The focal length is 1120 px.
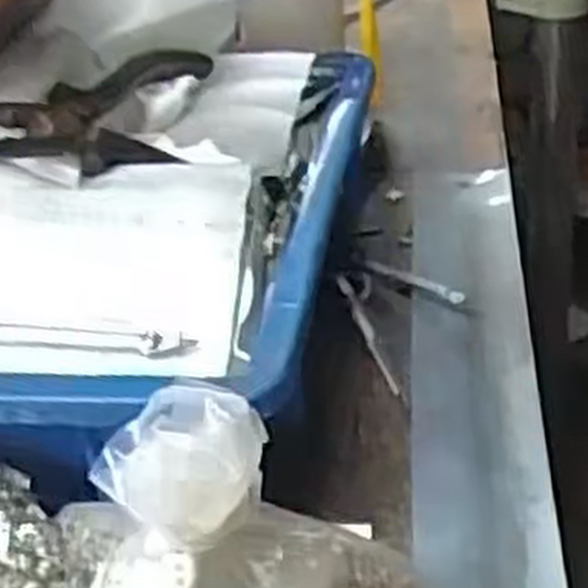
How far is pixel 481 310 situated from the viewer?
1.682 ft

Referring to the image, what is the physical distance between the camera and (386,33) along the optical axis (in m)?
0.807

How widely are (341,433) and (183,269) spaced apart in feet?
0.333

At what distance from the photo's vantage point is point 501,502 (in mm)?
418

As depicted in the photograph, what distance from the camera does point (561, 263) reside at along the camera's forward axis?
62.62 inches

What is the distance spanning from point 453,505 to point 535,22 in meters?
0.469

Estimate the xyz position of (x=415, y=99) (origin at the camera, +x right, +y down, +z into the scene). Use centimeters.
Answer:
(7.8, -12.5, 71.1)

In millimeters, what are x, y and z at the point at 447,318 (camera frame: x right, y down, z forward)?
(70, 11, 509)

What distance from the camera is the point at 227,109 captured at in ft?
1.717

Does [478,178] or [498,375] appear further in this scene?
[478,178]

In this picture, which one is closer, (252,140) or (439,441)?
(439,441)

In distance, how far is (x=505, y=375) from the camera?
477 mm

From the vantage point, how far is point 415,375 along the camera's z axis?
19.04 inches

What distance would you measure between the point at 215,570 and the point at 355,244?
0.262 m

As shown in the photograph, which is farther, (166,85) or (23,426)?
(166,85)

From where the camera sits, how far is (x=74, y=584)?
374 mm

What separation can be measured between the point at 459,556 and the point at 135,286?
0.152 m

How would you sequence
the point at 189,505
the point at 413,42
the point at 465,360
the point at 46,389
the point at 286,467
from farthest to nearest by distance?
the point at 413,42 → the point at 465,360 → the point at 286,467 → the point at 46,389 → the point at 189,505

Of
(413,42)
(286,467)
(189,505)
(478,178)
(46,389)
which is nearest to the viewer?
(189,505)

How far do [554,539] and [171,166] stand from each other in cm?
20.6

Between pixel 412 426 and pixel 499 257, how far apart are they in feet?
0.392

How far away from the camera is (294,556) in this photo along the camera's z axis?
352 millimetres

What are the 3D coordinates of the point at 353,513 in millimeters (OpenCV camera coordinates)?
(23, 82, 426)
